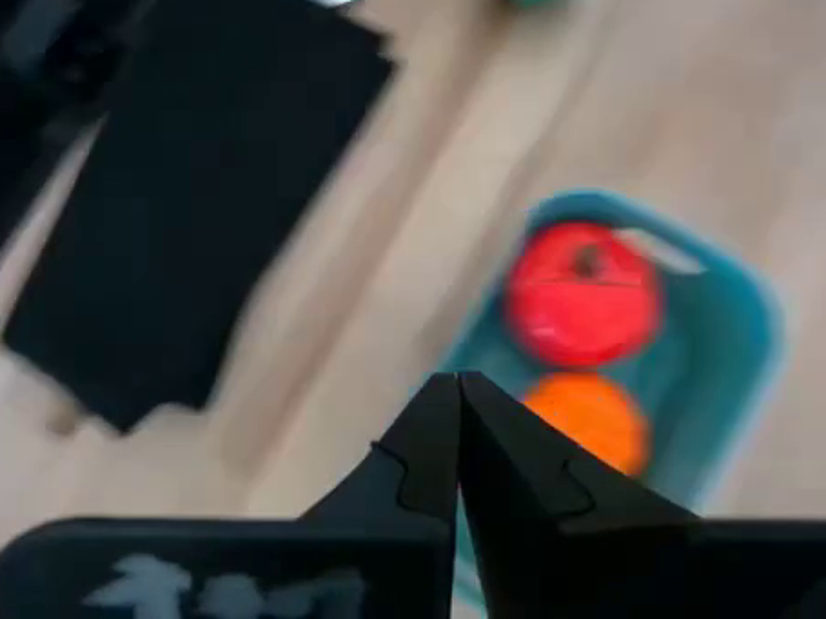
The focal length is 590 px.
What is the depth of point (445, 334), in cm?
30.2
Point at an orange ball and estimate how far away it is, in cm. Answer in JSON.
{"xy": [581, 402], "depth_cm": 25.4}
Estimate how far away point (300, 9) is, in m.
0.352
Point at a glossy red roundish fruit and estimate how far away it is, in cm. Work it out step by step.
Location: (581, 284)
Edge pixels: (507, 294), (658, 294)
Size in pixels = 658 - 507 = 151 px
Physical size ≈ 6.3 cm
Depth = focal length × physical size / size in pixels = 590 × 6.3 / 151 = 24.6 cm
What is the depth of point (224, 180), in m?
0.317
